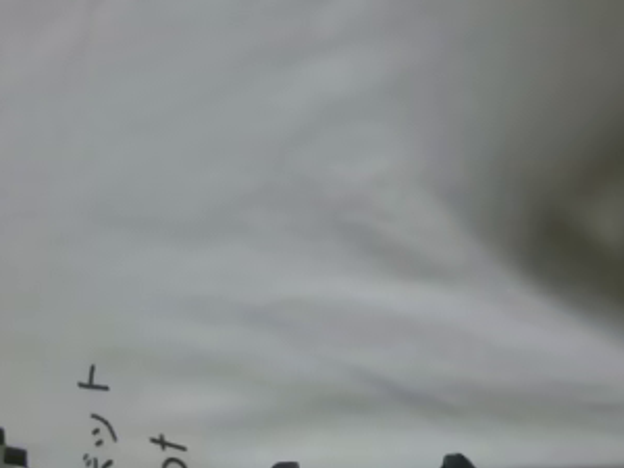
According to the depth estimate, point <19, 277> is 22.9 cm from the camera.
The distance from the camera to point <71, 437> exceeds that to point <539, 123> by 7.9 cm.
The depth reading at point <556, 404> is 13.6 cm.
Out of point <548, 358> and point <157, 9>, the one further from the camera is point <157, 9>.
